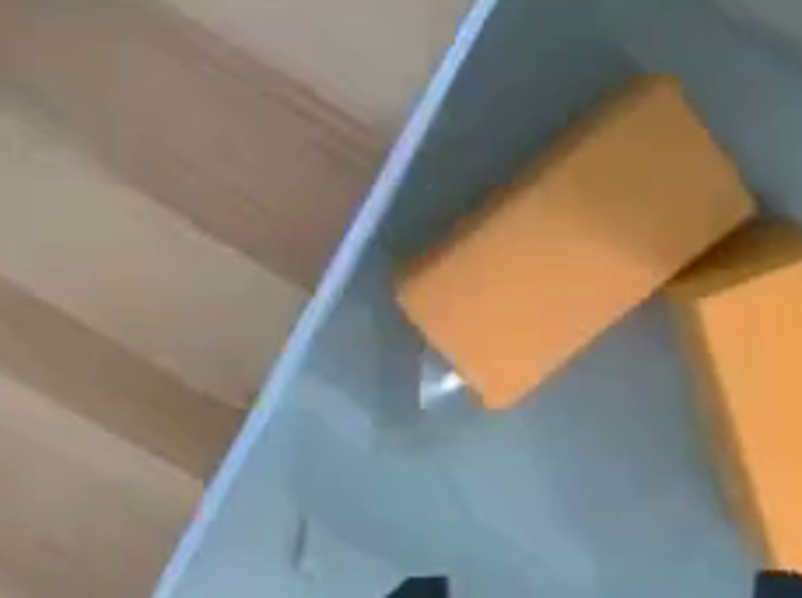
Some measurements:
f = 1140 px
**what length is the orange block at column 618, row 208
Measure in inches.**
2.4 inches

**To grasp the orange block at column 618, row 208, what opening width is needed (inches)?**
1.2 inches

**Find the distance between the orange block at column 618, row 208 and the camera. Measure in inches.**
8.0 inches

